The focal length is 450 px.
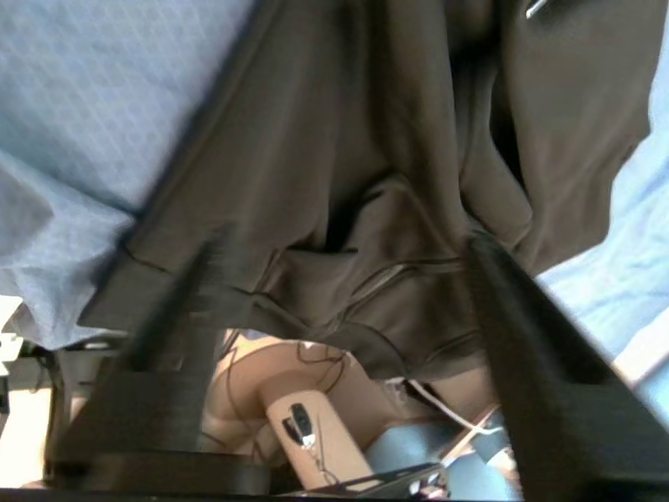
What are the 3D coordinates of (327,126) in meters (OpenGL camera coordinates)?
(-0.004, 0.074, -0.269)

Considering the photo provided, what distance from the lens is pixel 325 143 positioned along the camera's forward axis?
27.3 cm

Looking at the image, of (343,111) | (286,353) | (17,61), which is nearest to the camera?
(17,61)

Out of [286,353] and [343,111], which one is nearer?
[343,111]

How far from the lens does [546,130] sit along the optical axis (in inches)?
13.53

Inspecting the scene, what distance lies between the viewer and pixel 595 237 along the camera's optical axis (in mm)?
501

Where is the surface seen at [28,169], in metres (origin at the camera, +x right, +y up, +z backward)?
(-0.137, 0.036, -0.195)

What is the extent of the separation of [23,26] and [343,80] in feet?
0.512

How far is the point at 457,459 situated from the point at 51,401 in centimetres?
123.2

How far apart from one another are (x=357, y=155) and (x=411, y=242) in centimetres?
10.0

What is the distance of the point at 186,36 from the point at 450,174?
16.3 cm

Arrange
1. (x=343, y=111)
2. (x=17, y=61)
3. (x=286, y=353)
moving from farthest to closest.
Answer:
(x=286, y=353), (x=343, y=111), (x=17, y=61)

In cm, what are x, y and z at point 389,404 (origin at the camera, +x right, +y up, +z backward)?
(20.0, -55.4, -164.5)

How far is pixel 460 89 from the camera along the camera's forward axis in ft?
0.927

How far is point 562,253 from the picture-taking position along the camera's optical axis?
1.589ft

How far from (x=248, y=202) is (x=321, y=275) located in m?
0.090

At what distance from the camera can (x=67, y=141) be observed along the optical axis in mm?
215

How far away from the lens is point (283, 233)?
0.300m

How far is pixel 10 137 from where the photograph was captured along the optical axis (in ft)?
0.667

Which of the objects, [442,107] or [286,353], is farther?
[286,353]

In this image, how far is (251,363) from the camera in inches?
58.61

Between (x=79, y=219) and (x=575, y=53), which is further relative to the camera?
(x=575, y=53)

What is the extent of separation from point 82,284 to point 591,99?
1.254 feet
